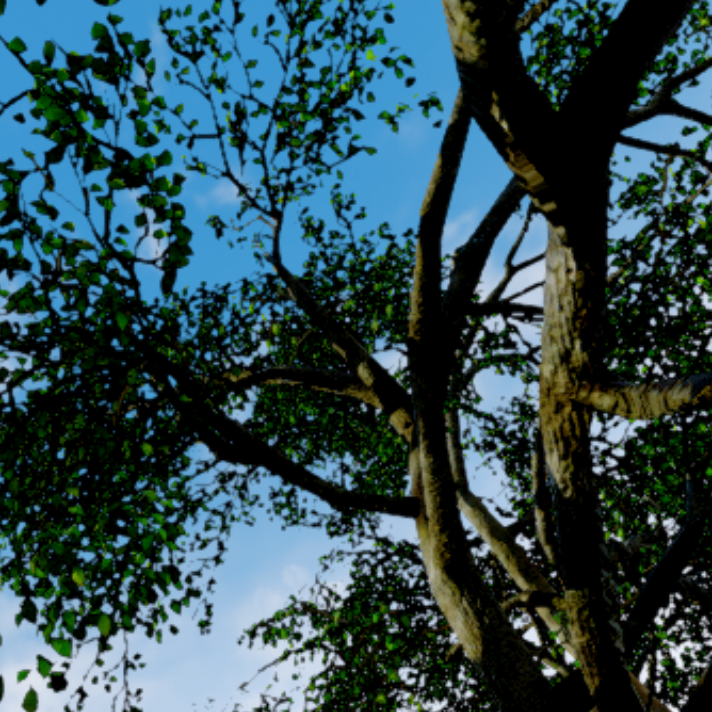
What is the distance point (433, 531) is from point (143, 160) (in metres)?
2.94

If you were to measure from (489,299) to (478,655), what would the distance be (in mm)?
26384

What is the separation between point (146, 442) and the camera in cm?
482

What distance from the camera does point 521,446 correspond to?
31.0 metres

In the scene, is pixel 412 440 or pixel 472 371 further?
pixel 472 371

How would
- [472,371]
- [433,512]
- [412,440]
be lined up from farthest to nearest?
[472,371] → [412,440] → [433,512]

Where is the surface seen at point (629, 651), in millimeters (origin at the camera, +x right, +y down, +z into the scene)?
(1522, 1700, 3999)

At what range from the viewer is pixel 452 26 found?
1596mm

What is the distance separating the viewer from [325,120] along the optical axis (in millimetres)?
7460

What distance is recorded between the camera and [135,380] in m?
4.33

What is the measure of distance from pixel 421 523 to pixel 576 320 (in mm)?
3192

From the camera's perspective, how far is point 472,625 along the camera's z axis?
4193 millimetres

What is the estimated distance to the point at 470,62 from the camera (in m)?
1.64

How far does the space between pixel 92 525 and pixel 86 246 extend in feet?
5.65

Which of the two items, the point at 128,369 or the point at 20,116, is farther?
the point at 128,369

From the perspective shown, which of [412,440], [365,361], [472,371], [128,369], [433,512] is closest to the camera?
[128,369]

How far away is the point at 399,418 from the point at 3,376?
3.11 m

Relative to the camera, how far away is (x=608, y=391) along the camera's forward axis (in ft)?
6.82

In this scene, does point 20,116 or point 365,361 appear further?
point 365,361

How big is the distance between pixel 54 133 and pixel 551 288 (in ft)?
8.67

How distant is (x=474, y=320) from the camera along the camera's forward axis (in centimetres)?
969

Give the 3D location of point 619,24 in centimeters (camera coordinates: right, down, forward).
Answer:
(49, -63, 147)

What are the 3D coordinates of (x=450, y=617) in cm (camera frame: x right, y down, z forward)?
(58, 169, 436)
